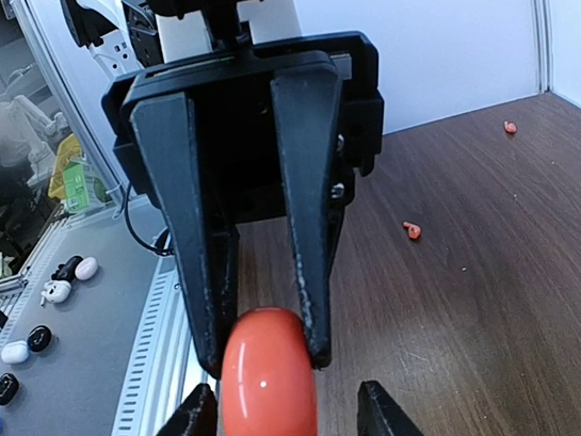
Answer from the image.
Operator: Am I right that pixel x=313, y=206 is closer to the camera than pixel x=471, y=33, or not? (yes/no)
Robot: yes
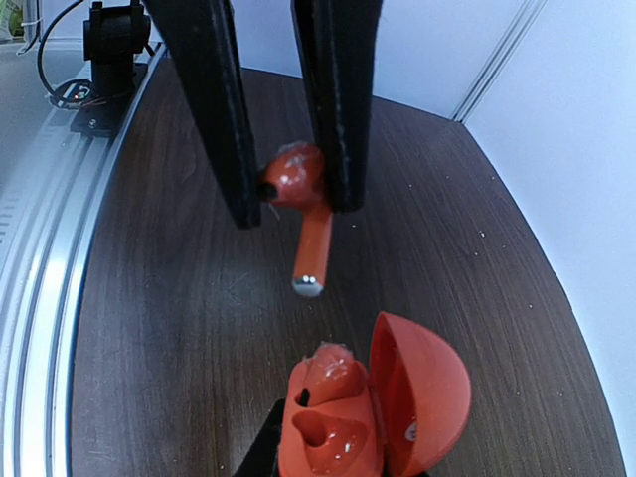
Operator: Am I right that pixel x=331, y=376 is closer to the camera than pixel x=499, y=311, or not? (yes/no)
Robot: yes
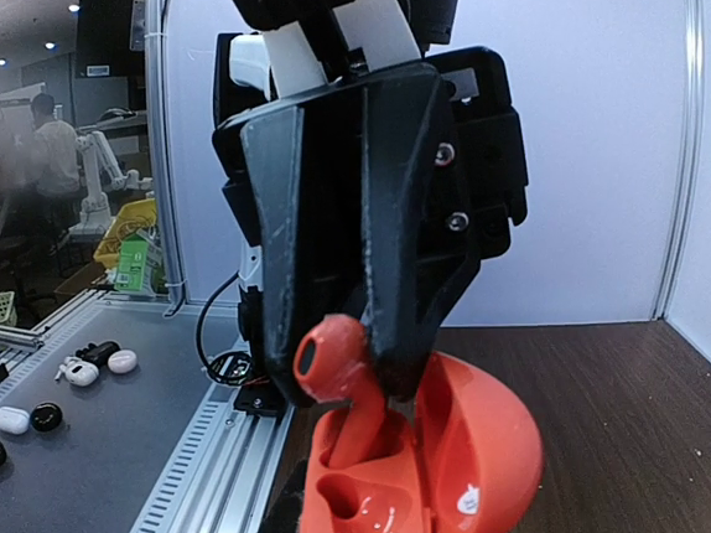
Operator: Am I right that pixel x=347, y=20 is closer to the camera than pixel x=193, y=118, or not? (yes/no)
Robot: yes
